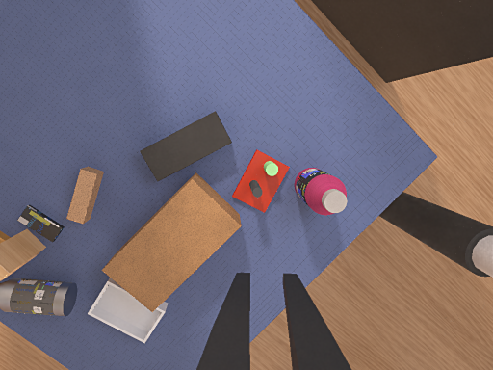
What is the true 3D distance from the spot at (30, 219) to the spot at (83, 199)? 0.10m
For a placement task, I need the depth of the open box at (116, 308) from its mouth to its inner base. 0.02m
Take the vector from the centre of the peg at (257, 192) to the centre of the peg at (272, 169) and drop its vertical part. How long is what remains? 0.04m
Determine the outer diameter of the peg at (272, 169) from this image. 0.02m
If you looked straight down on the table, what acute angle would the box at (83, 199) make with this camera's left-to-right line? 70°
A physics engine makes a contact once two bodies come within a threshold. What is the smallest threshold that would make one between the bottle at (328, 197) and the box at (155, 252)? 0.10m
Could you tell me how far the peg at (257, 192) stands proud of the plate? 0.06m
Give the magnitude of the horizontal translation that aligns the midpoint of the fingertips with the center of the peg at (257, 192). 0.04m
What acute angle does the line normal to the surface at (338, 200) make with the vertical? 0°
